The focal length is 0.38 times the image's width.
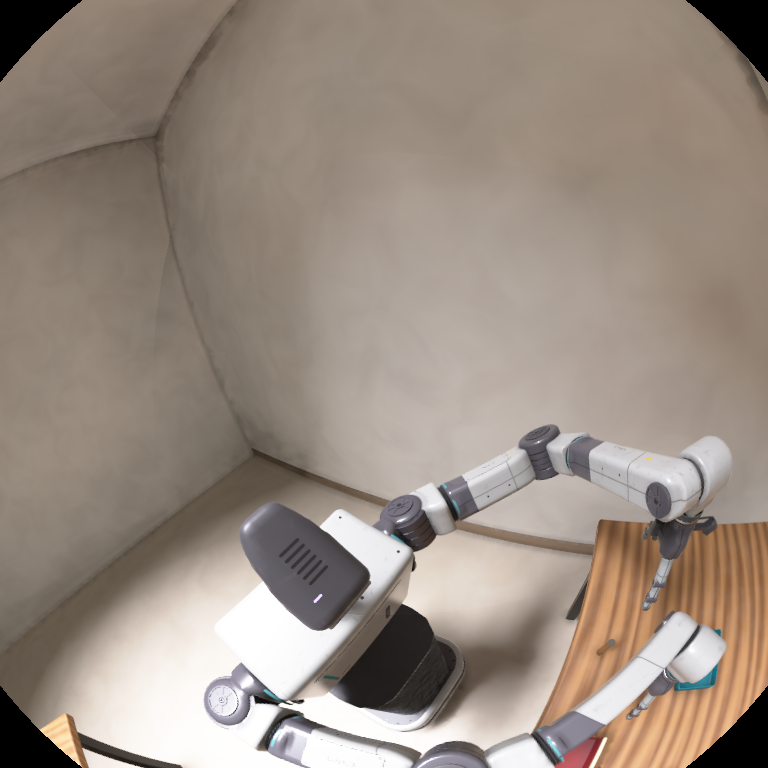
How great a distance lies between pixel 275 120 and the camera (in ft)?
3.47

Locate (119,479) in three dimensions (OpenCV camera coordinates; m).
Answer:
(-2.636, 0.952, 1.982)

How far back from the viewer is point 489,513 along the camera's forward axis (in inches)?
58.72

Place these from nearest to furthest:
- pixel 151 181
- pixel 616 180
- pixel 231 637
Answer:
1. pixel 231 637
2. pixel 616 180
3. pixel 151 181

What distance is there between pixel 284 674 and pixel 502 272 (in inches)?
46.39

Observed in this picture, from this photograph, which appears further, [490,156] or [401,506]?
[490,156]

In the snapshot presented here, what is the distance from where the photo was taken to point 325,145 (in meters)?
1.01

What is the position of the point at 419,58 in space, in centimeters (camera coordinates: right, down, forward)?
(13.3, -122.3, 60.7)

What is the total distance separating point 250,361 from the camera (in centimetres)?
227.1

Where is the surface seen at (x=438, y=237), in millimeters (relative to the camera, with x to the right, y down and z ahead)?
(202, -544, 988)

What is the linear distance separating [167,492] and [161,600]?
128.5 cm

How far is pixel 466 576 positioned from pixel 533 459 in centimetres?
122.1

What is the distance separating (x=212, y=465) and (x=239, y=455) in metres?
0.37

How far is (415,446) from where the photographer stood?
5.189ft

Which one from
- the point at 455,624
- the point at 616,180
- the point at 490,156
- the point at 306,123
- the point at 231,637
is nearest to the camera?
the point at 231,637

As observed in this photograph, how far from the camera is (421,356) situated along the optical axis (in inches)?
50.74

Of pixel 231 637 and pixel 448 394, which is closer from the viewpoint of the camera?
pixel 231 637

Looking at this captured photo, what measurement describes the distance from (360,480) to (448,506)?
1.64 meters

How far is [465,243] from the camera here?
94.3 centimetres

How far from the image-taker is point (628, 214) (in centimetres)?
56.9

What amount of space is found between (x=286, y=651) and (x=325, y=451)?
193.9 centimetres

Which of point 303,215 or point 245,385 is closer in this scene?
point 303,215

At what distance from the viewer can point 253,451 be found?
128.75 inches
